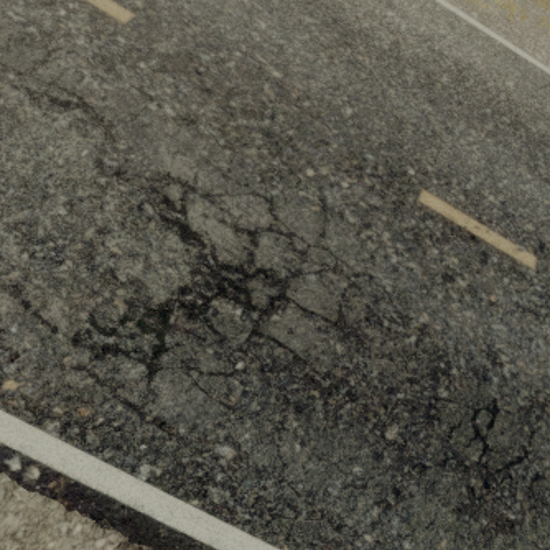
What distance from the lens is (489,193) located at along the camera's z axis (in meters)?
5.80

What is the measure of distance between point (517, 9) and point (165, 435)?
8345mm

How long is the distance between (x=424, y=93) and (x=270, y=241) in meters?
3.01

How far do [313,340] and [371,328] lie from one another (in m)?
0.57

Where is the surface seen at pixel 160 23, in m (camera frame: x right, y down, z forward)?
(-1.16, -2.60, 5.42)

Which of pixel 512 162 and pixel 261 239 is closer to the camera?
pixel 261 239

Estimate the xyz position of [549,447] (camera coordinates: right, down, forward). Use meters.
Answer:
(2.56, 1.59, 4.77)

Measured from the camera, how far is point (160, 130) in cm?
493

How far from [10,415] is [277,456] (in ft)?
6.19

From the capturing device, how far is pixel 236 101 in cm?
530

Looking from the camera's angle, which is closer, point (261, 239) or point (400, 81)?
point (261, 239)

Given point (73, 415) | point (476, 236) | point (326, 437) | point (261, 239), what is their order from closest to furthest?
point (73, 415), point (326, 437), point (261, 239), point (476, 236)

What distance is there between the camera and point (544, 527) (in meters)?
4.49

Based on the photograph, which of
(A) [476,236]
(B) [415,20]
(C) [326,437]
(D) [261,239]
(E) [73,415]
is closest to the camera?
(E) [73,415]

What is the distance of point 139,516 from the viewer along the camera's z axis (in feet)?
12.7

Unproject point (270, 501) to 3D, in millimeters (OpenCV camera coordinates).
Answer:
(-6, 1667, 4068)

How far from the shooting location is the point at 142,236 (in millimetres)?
4524

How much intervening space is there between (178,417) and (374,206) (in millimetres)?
2713

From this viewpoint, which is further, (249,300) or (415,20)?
(415,20)

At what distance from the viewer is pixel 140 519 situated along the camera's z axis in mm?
3864

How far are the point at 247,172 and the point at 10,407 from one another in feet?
8.77

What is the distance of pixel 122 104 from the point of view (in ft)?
16.2

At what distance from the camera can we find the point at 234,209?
483cm
